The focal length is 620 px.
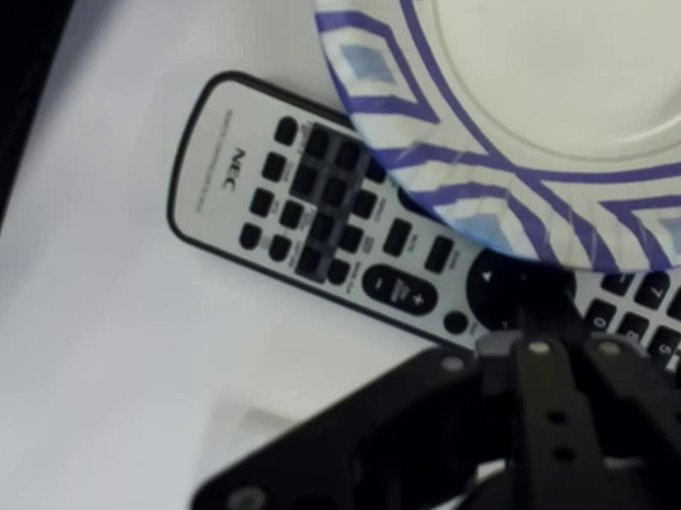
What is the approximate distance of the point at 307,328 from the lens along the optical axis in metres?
0.20

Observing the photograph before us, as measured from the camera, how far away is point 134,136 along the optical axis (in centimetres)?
19.8

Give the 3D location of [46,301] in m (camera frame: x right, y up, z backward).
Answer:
(-0.095, -0.015, -0.217)

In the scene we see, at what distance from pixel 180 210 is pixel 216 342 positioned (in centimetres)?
5.1

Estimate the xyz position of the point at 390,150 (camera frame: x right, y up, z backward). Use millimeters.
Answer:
(11, 24, -141)

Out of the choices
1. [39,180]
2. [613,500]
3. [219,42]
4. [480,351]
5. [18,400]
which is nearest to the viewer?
[613,500]

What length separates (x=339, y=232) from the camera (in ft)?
0.56

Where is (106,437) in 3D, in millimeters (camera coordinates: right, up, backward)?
(-79, -62, -225)

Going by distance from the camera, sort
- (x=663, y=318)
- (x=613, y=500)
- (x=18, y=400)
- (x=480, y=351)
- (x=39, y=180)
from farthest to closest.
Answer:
(x=18, y=400) → (x=39, y=180) → (x=663, y=318) → (x=480, y=351) → (x=613, y=500)

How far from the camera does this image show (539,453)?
0.282ft

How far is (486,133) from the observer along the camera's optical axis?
0.552 ft

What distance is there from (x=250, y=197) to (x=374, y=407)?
0.09 meters

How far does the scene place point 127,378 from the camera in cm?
21.8

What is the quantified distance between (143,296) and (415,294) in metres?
0.09

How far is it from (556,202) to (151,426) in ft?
0.51

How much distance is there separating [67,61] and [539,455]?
17.8 cm

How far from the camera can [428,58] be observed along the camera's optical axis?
0.519 feet

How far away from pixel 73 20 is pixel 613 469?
0.19m

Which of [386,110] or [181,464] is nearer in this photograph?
[386,110]

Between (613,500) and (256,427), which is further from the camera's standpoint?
(256,427)

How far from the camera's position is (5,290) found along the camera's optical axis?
0.22 metres

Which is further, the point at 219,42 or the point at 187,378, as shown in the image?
the point at 187,378

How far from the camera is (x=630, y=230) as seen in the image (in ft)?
0.47
